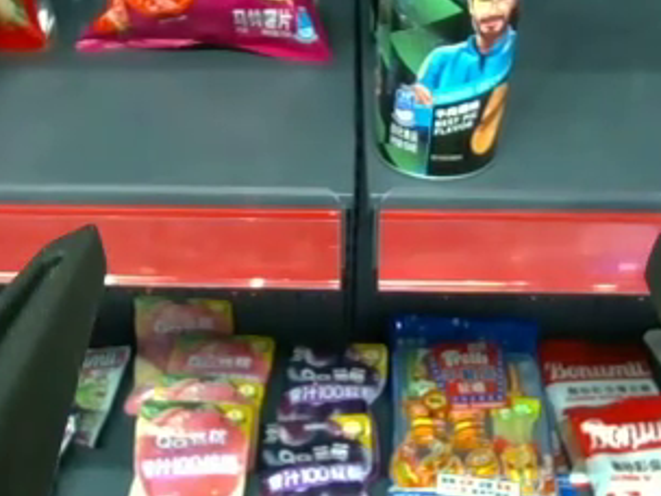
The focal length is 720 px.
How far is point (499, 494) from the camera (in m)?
0.660
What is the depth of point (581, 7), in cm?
53.6
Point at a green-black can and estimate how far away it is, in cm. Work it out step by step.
Location: (449, 25)
Edge pixels: (377, 30), (516, 30)
Apparent size = 516 − 377 = 139 px
True size ≈ 6.4 cm
Distance = focal length × true size / apparent size = 720 × 6.4 / 139 = 33.2 cm
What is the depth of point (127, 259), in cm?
35.7
